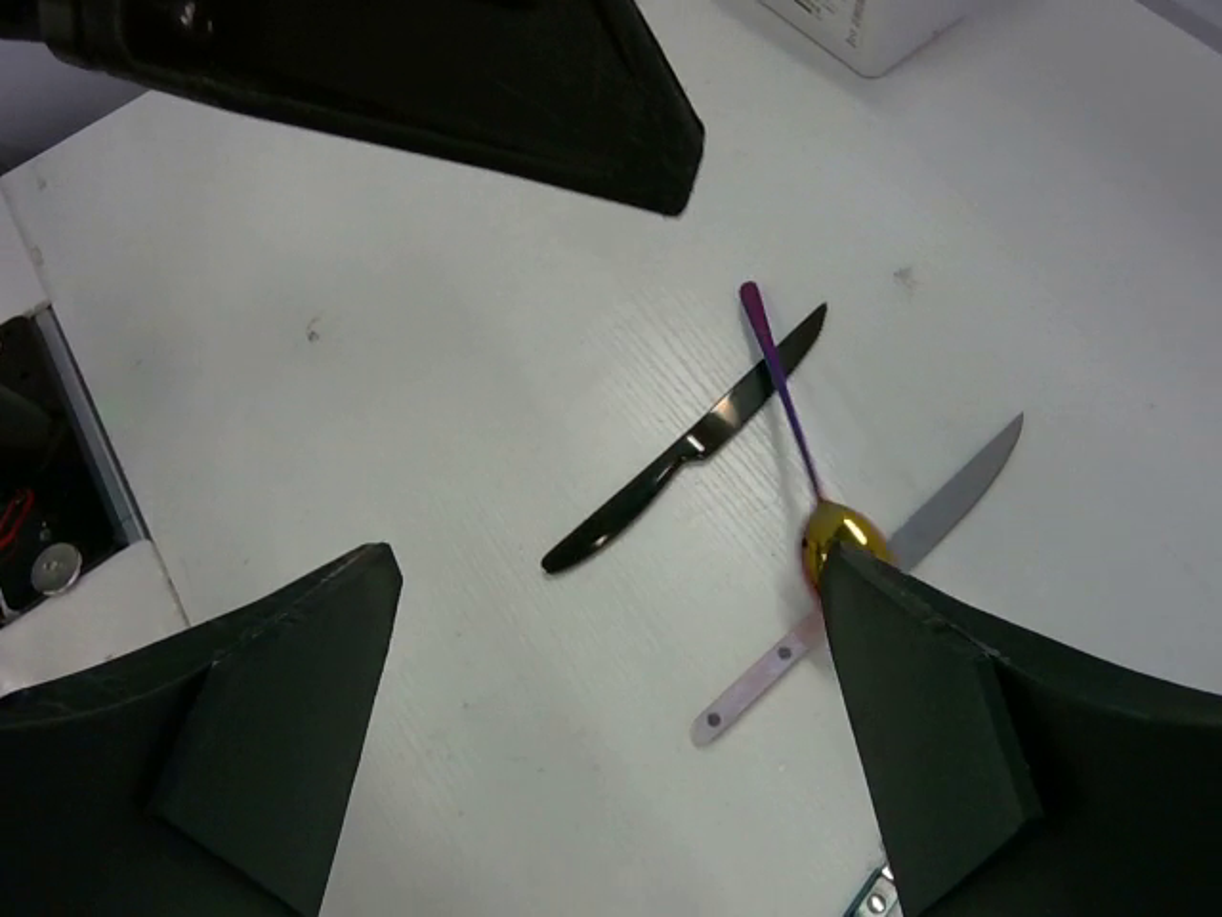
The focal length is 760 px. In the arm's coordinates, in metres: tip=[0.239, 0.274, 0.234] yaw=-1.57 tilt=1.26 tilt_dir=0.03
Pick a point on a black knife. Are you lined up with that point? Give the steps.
Black knife: at (749, 396)
Going straight down, the gripper lands at: (663, 688)
Gap right in the image ≈ 0.052 m
Gap up in the image ≈ 0.151 m
Image right, in the arm's axes = (cos(yaw), sin(yaw)) = (cos(-1.57), sin(-1.57)) = (0.001, -1.000)
Image up, in the arm's axes = (-sin(yaw), cos(yaw)) = (1.000, 0.001)
Move = gap right · image right + gap up · image up = 0.052 · (0.001, -1.000) + 0.151 · (1.000, 0.001) = (0.151, -0.052) m
New position = tip + move = (0.239, 0.274) + (0.151, -0.052) = (0.390, 0.222) m
Length of the move = √(0.151² + (-0.052)²) = 0.160 m
Lined up (within 0.02 m)? 0.160 ≥ 0.02, so no
